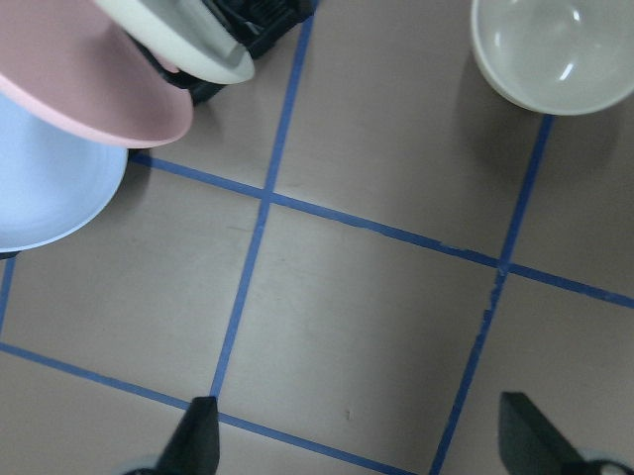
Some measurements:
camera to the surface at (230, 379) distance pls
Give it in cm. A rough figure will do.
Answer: ~48 cm
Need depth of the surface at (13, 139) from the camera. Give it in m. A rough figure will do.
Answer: ~0.43 m
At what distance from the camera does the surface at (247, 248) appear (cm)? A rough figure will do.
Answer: ~46 cm
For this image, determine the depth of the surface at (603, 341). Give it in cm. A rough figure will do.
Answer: ~45 cm
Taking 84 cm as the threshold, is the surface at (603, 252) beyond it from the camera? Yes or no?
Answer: No
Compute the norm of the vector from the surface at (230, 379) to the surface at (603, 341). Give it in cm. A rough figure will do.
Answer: ~38 cm
